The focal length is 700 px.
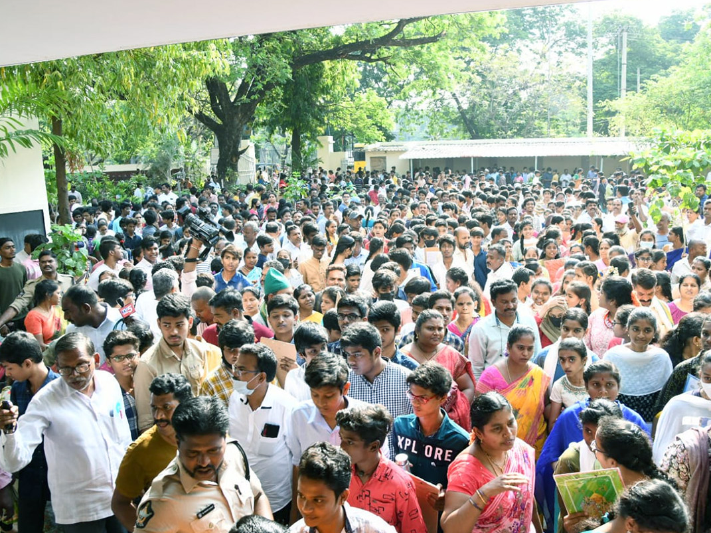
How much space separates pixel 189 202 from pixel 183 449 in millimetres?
14164

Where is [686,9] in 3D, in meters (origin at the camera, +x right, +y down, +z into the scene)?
(24.88, -19.33, 52.67)

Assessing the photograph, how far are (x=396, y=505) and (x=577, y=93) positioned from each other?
144ft

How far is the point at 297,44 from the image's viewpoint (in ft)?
74.5

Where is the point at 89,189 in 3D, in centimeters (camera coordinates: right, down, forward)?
(-907, -263, 2403)

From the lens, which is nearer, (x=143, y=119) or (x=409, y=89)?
(x=143, y=119)

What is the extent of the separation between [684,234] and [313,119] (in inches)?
702

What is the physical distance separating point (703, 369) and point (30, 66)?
27.2ft

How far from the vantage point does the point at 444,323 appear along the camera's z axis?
4.92 metres

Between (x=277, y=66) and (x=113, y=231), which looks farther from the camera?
(x=277, y=66)

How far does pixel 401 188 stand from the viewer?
19494 millimetres

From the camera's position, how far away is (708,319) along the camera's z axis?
4.41m

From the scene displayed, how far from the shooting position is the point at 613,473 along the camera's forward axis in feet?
9.64

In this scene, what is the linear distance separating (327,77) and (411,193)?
822cm

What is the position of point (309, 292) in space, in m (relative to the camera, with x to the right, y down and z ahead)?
(-0.39, 0.22, 5.94)

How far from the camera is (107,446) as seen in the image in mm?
3774

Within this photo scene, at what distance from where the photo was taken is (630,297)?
5.55 meters

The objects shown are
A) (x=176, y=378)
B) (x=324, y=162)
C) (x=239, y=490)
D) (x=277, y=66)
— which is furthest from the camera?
(x=324, y=162)

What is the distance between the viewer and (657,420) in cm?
418

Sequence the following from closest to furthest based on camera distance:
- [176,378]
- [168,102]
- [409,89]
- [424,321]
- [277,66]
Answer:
[176,378] → [424,321] → [168,102] → [277,66] → [409,89]

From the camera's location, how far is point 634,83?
1817 inches

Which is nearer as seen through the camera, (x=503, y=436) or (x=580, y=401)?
(x=503, y=436)

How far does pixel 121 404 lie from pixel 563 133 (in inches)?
1651
